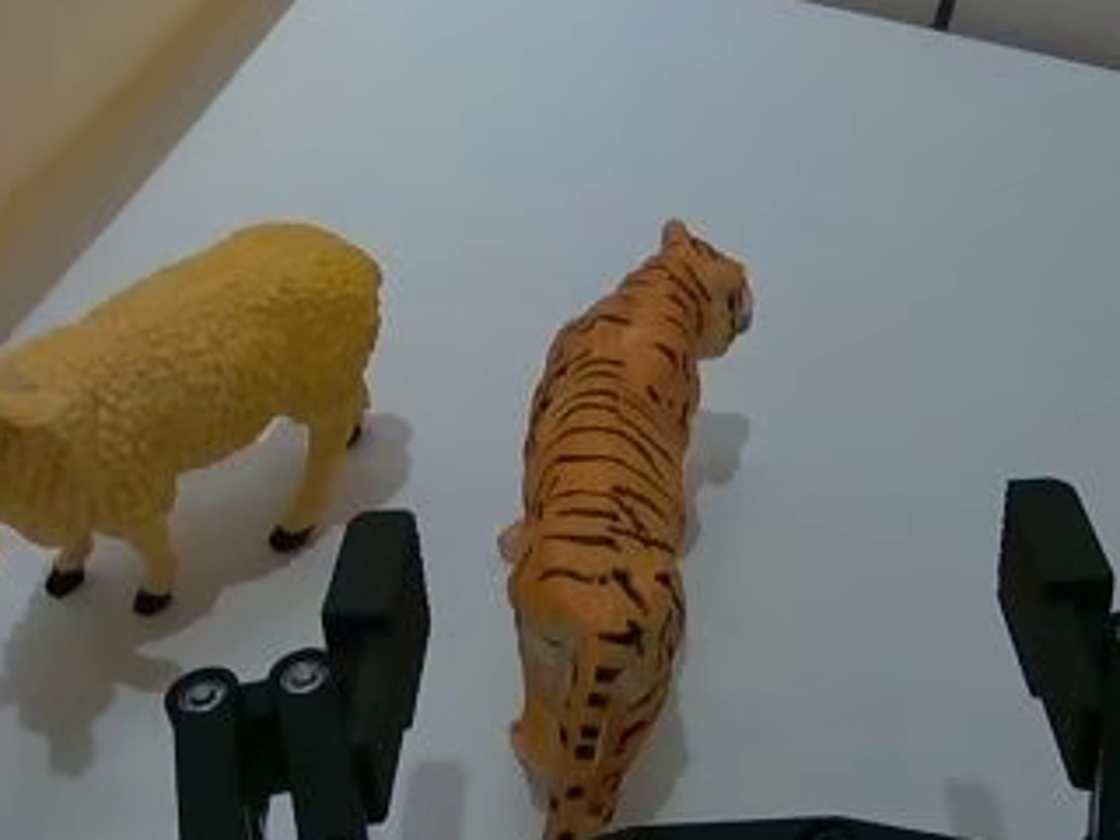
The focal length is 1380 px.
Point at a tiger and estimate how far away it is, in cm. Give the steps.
Location: (617, 523)
Opposite edges: (522, 514), (683, 548)
Span in the image = sqrt((683 - 522)**2 + (548 - 514)**2) = 165 px
Real span ~ 2.3 cm
Depth = focal length * real span / span in the image = 1380 * 2.3 / 165 = 19.2 cm
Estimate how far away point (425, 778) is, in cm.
21.1
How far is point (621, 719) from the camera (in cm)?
18.6
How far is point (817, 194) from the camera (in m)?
0.356
